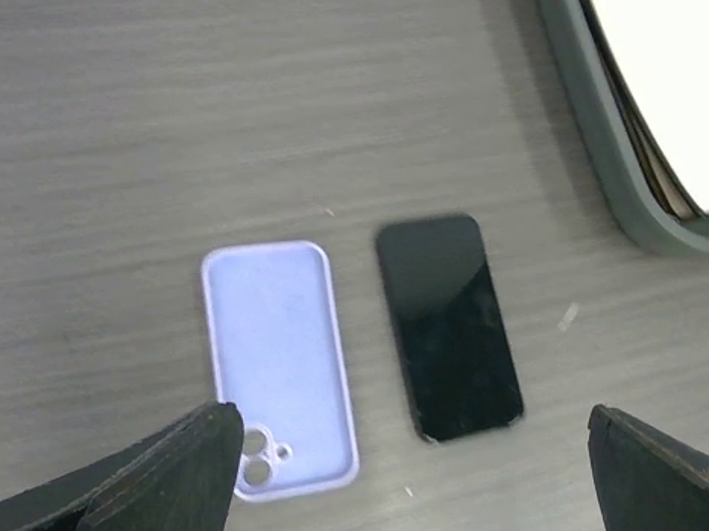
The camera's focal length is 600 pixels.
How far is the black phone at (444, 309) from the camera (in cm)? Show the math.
Physical size ≈ 14.3 cm
Edges: (424, 219), (473, 432)
Apparent size = √((473 − 424)² + (432 − 219)²) = 219 px
Depth = focal length × physical size ÷ apparent size = 600 × 14.3 ÷ 219 = 39.2 cm
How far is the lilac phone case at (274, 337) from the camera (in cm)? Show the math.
Physical size ≈ 15.5 cm
Edges: (260, 245), (298, 494)
Apparent size = √((298 − 260)² + (494 − 245)²) = 252 px
Depth = focal length × physical size ÷ apparent size = 600 × 15.5 ÷ 252 = 36.9 cm
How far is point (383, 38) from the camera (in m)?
0.422
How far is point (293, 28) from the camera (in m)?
0.411
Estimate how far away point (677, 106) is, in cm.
38.9
